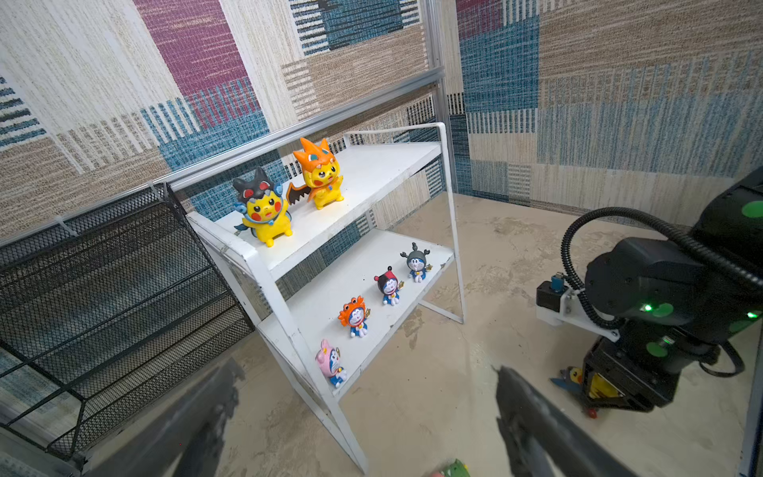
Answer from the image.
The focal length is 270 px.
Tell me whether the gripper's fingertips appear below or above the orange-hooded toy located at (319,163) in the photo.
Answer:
The gripper's fingertips appear below the orange-hooded toy located at (319,163) in the photo.
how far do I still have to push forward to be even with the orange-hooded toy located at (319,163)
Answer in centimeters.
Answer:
Projected onto the approach axis, the distance from the fingertips to the orange-hooded toy located at (319,163) comes to 19.8 cm.
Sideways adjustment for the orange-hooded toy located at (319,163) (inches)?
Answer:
To be in line with the orange-hooded toy located at (319,163), the fingertips should slide 1.7 in to the left.
